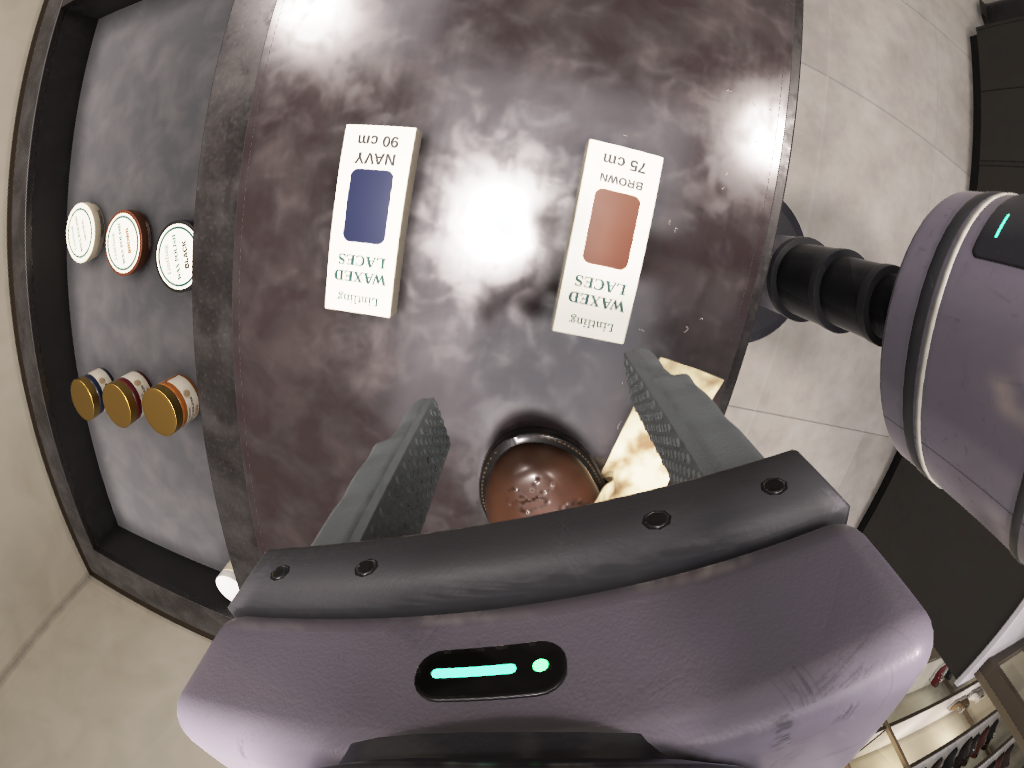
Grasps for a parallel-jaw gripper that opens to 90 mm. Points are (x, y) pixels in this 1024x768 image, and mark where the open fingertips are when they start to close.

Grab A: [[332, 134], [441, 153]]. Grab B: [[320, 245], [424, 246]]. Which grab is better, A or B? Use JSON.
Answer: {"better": "B", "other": "off_balance"}

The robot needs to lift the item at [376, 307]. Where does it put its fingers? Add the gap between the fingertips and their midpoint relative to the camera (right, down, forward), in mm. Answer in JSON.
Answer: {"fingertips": [[327, 215], [423, 225]], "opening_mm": 72, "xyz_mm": [-96, -114, 280]}

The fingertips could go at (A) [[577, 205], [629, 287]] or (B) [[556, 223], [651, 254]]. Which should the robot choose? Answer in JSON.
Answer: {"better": "B", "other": "too_narrow"}

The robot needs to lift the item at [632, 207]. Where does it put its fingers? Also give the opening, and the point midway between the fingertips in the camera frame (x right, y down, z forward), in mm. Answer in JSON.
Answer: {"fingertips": [[552, 231], [654, 253]], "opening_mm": 72, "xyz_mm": [62, -95, 282]}

